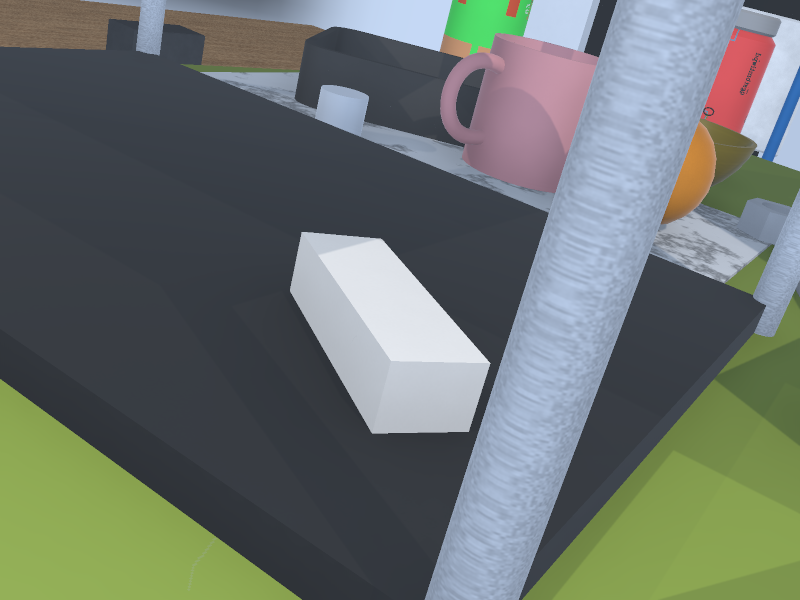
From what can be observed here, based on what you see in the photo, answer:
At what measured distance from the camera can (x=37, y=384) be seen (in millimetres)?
223

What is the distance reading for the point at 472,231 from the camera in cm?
40.1

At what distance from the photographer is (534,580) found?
20.4 centimetres

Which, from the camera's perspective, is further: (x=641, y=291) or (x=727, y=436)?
(x=641, y=291)

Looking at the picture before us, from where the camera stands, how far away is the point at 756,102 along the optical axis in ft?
6.918

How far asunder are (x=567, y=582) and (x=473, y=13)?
0.694 meters

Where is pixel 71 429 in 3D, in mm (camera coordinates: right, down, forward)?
(-84, 33, 218)

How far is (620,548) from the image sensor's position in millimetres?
228

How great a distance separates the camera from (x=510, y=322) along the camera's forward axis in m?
0.313

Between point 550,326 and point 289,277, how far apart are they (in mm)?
184

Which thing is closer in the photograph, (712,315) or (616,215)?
(616,215)

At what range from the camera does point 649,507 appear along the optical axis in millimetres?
250

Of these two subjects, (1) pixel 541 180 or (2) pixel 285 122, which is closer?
(2) pixel 285 122

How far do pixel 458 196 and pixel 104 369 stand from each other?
0.264m

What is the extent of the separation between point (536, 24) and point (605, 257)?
7.443 feet

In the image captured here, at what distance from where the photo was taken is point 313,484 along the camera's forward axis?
19.8 cm

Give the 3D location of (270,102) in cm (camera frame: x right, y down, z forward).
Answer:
(-8.3, -12.6, 54.8)
